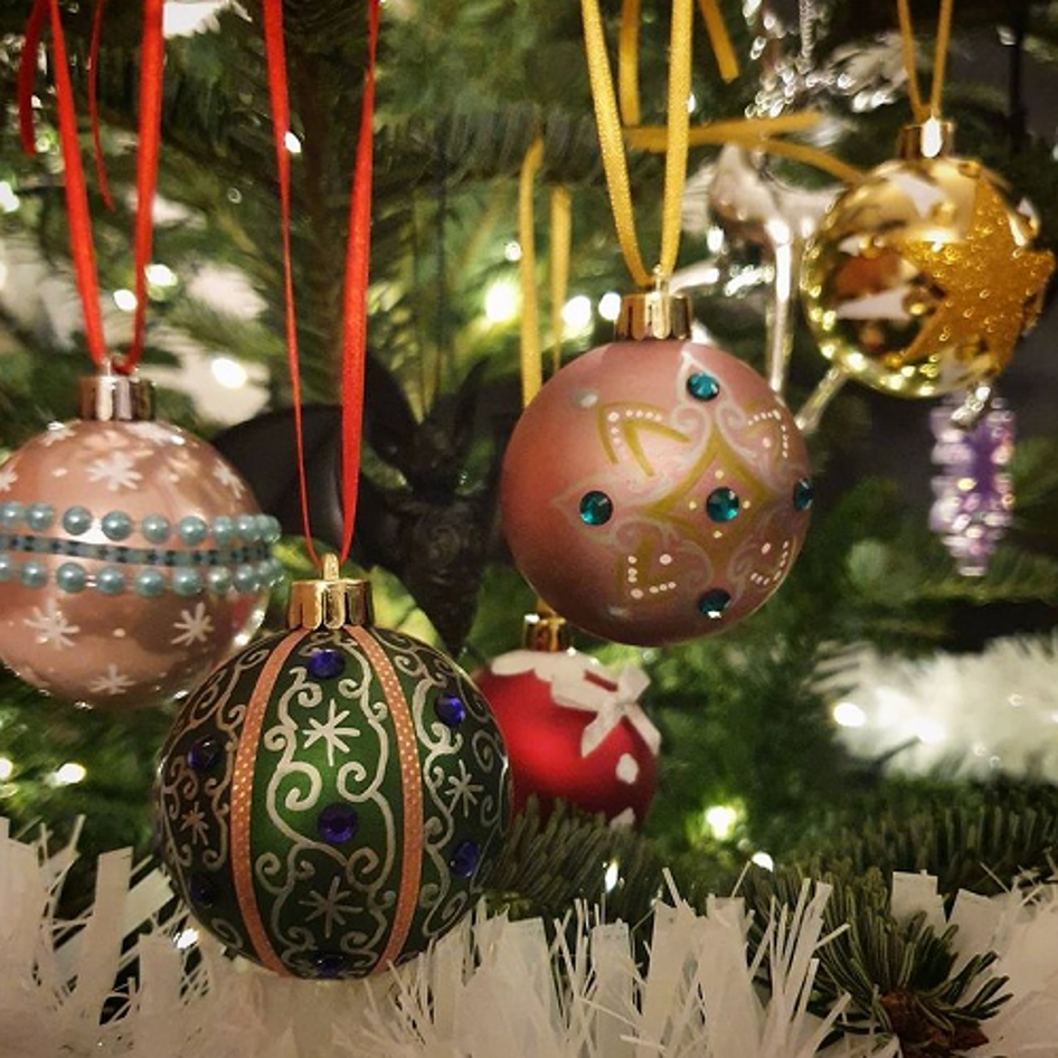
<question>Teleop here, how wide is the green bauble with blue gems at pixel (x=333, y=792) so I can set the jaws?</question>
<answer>6.3 centimetres</answer>
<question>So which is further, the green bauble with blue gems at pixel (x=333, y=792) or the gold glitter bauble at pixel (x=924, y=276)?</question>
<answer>the gold glitter bauble</answer>
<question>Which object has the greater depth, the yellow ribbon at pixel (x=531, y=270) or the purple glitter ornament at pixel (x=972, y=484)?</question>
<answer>the purple glitter ornament</answer>
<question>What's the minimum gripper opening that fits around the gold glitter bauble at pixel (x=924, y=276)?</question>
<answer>5.4 centimetres</answer>
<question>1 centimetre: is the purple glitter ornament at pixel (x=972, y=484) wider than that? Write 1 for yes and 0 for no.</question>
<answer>1</answer>
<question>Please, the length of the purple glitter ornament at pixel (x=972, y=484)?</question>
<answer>5.1 centimetres</answer>
